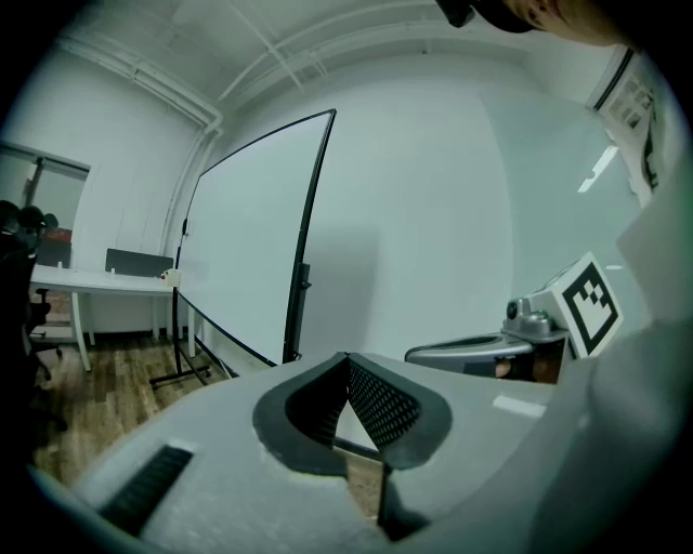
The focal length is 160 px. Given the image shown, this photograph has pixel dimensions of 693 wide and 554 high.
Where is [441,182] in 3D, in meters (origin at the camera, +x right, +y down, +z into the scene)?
(0.474, -0.471, 0.700)

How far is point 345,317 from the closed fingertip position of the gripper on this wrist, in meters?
0.743

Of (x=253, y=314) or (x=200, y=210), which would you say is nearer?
(x=253, y=314)

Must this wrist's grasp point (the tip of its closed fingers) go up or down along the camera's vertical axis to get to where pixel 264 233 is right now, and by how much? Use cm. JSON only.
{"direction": "up", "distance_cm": 18.6}

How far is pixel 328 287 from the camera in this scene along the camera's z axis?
0.888m

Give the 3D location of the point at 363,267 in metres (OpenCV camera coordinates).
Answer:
(0.078, -0.036, 0.821)

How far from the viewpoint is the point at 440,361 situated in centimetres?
10.9

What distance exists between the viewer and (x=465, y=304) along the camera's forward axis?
62.6 centimetres

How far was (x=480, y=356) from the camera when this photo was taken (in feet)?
0.317

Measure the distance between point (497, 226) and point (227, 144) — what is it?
10.445 ft

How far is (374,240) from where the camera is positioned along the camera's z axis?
2.660 ft

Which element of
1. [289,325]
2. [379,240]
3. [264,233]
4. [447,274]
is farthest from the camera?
[379,240]

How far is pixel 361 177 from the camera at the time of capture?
2.846ft

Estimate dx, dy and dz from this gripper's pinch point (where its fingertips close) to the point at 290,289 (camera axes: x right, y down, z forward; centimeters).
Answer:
(-15.5, -1.6, 29.8)

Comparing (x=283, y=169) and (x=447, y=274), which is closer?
(x=283, y=169)

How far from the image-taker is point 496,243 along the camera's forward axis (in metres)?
0.587

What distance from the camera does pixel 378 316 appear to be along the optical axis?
0.770 m

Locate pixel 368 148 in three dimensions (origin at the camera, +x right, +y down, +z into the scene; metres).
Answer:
(0.130, -0.784, 0.864)

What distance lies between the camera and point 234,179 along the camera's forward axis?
2.001 ft

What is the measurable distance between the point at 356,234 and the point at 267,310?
1.923ft

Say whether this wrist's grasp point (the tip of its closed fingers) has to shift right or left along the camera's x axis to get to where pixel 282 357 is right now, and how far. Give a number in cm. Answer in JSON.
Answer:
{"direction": "left", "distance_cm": 19.2}

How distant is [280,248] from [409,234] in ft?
1.924

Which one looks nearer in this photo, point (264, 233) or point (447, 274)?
point (264, 233)

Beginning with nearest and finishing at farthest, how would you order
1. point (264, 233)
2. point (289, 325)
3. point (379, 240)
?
1. point (289, 325)
2. point (264, 233)
3. point (379, 240)

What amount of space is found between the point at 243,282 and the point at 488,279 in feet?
3.227

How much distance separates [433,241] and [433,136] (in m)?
0.661

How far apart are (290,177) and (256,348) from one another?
1.828 ft
